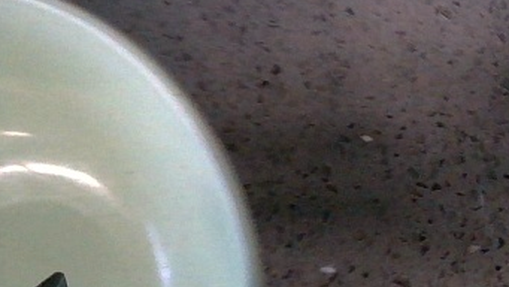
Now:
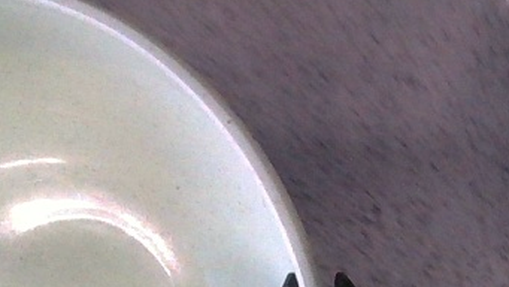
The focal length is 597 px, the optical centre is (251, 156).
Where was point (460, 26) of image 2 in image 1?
out of view
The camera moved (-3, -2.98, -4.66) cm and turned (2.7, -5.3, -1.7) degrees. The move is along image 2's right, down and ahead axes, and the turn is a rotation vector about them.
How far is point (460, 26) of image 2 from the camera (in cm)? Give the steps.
In image 1: out of view, so can't triangulate
Estimated depth ≈ 21.0 cm
